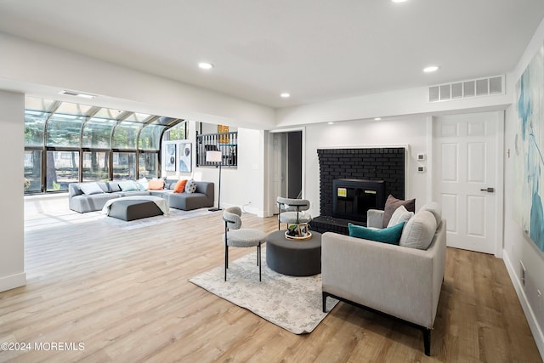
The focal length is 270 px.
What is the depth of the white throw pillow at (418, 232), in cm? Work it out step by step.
Edges: (425, 210), (414, 248)
Actual size ≈ 30.7 cm
Apparent size = sqrt((425 - 414)^2 + (248 - 210)^2) = 40 px
Depth = focal length * actual size / apparent size = 270 * 30.7 / 40 = 207.2 cm
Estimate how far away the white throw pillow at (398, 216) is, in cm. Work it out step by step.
Edges: (405, 207), (387, 227)
Actual size ≈ 26.7 cm
Apparent size = sqrt((405 - 387)^2 + (227 - 207)^2) = 27 px
Depth = focal length * actual size / apparent size = 270 * 26.7 / 27 = 267.0 cm
